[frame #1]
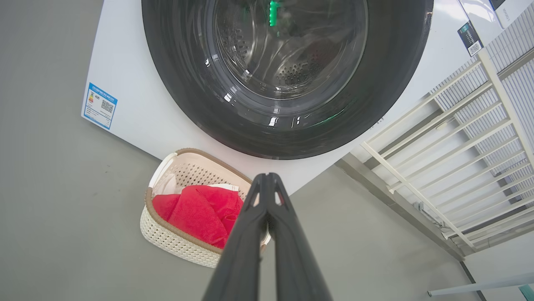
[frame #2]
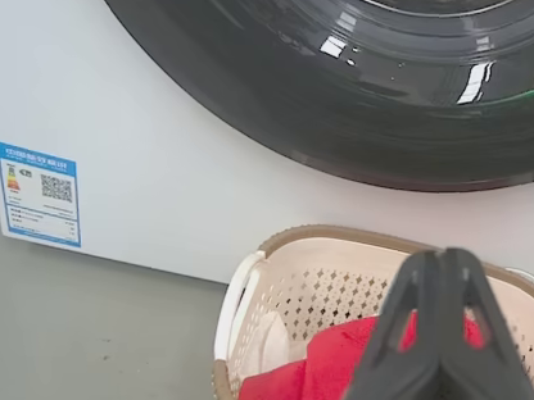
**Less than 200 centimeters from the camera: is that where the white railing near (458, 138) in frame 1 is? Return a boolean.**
true

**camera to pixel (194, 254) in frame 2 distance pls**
Pixel (194, 254) in frame 2 sits about 65.3 centimeters away.

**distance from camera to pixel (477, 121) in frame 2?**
Approximately 47.2 centimeters.

